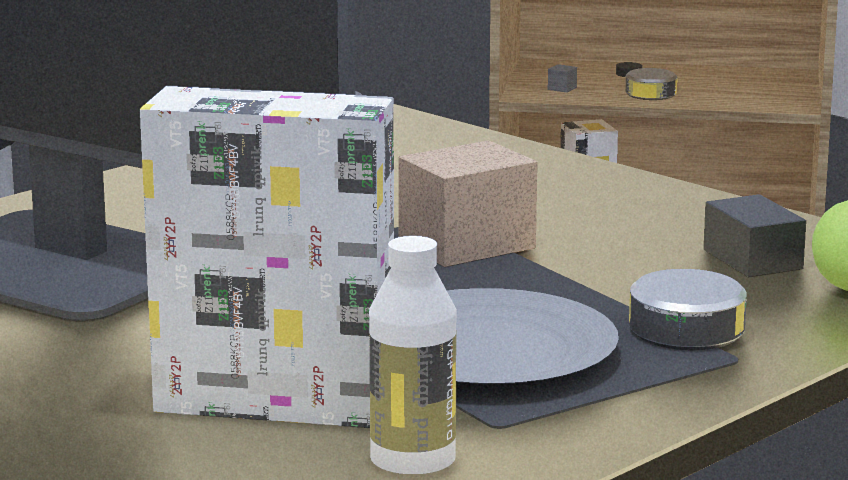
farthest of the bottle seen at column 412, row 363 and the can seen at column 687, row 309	can
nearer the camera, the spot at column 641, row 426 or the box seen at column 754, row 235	spot at column 641, row 426
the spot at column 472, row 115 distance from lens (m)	4.52
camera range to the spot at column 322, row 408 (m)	1.43
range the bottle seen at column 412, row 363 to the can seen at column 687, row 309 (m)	0.28
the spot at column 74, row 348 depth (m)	1.56
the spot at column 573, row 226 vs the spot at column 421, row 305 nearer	spot at column 421, row 305
